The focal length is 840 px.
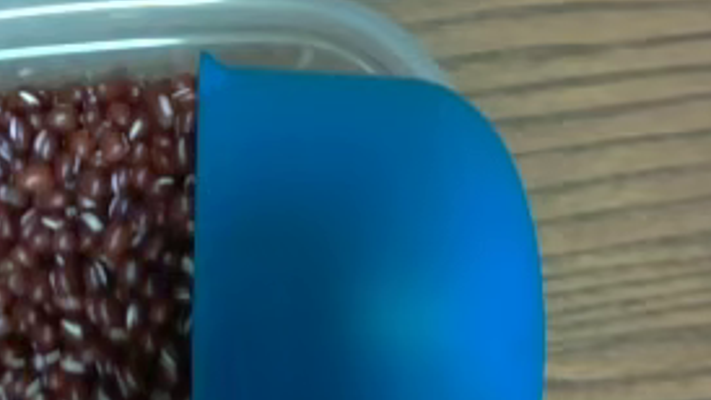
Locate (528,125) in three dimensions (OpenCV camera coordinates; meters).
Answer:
(0.048, -0.021, 0.255)

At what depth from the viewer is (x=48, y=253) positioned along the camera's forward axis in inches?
6.93

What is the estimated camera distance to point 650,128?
265 millimetres

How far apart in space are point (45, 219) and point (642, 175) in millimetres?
174

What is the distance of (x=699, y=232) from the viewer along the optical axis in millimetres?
269

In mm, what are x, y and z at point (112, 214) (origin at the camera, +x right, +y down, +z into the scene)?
(-53, 3, 178)

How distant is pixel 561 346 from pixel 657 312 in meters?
0.03

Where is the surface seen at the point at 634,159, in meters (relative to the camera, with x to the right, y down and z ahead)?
(0.080, -0.011, 0.263)

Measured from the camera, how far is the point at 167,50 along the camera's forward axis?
6.71 inches

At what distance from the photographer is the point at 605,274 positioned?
26.1 cm

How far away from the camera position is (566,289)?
0.26 meters

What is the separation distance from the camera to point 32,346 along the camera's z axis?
0.573ft

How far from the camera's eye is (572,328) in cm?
25.9

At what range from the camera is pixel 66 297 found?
17.4cm
